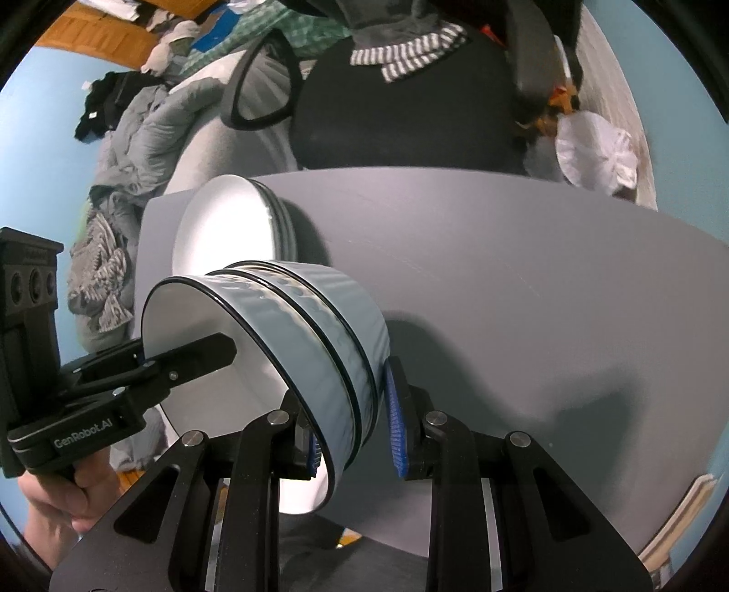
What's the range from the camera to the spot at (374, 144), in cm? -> 44.1
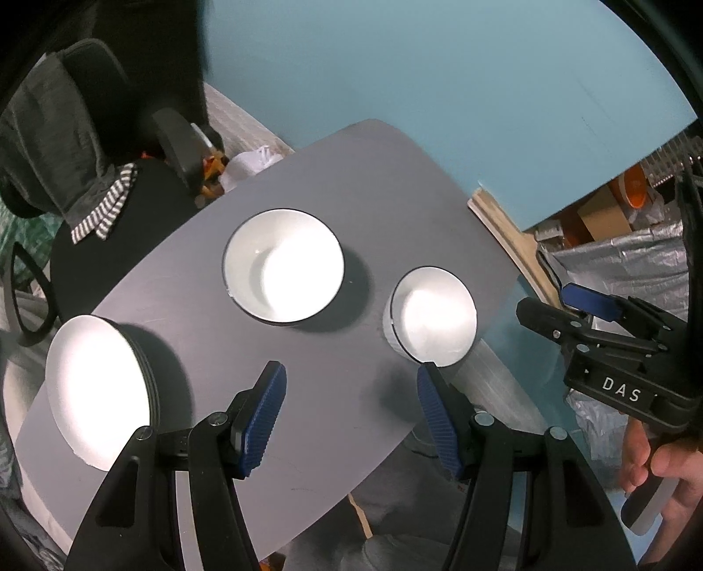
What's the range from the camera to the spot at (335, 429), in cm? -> 26.6
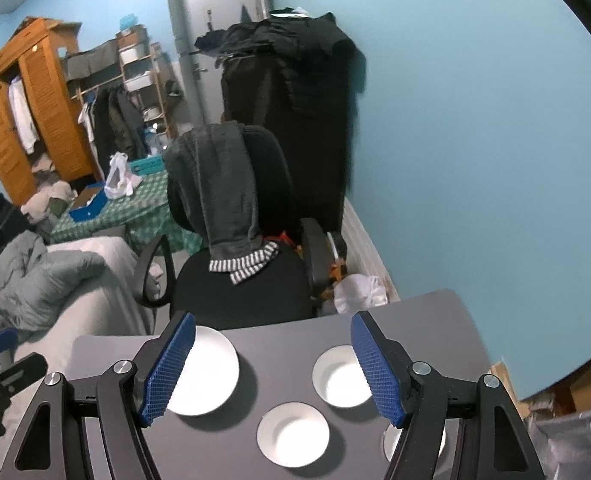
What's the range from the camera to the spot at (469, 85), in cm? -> 34.8
